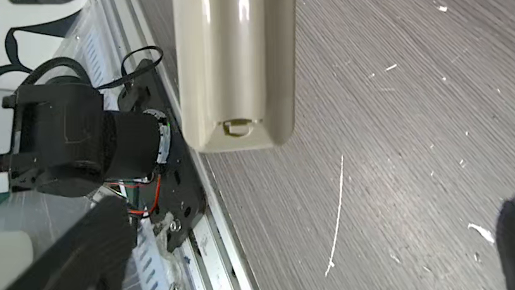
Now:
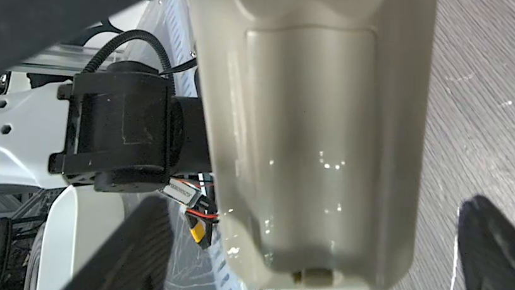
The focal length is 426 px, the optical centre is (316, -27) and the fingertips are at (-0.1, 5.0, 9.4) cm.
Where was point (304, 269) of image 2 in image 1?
[230, 121]
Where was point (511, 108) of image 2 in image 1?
[374, 78]
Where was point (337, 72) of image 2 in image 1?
[246, 2]
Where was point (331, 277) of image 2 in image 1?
[245, 127]
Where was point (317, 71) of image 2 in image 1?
[236, 2]
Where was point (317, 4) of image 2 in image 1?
out of view
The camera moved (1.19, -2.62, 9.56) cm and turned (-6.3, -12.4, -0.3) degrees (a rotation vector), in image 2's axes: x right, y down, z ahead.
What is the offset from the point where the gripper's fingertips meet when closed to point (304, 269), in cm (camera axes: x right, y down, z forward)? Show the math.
Same point in image 1: (230, 121)
Lens distortion: small
With the camera's turn undone = (230, 121) rotated by (6.3, 12.4, 0.3) degrees = (324, 68)
Parallax in y = 68 - 269 = -201 px
Pixels from centre = 68 - (-27) = 95 px
Depth = (focal length · move down - pixels from centre · move ahead) / parallax = (426 · (-2.62) - 95 · 9.56) / (-201) = (-1116.12 - 908.2) / (-201) = -2024.32 / (-201) = 10.1 cm
Right of the camera ≈ -0.3 cm
Down from the camera ≈ 6.6 cm
From the fingertips = (right, down, depth) - fingertips = (-0.3, 6.6, 10.1) - (-0.1, 5.0, 9.4) = (-0.2, 1.6, 0.7) cm
Between the fingers? maybe
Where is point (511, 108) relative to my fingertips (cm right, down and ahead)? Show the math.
Same point in image 1: (374, 78)
Lens distortion: small
With the camera's turn undone = (374, 78) rotated by (6.3, 12.4, 0.3) degrees = (470, 34)
Parallax in y = 34 - 108 = -74 px
Pixels from centre = 34 - (-27) = 61 px
Depth = (focal length · move down - pixels from centre · move ahead) / parallax = (426 · (-2.62) - 61 · 9.56) / (-74) = (-1116.12 - 583.16) / (-74) = -1699.28 / (-74) = 23.0 cm
Right of the camera ≈ 10.6 cm
Down from the camera ≈ 6.9 cm
From the fingertips = (right, down, depth) - fingertips = (10.6, 6.9, 23.0) - (-0.1, 5.0, 9.4) = (10.7, 1.9, 13.6) cm
Between the fingers? no
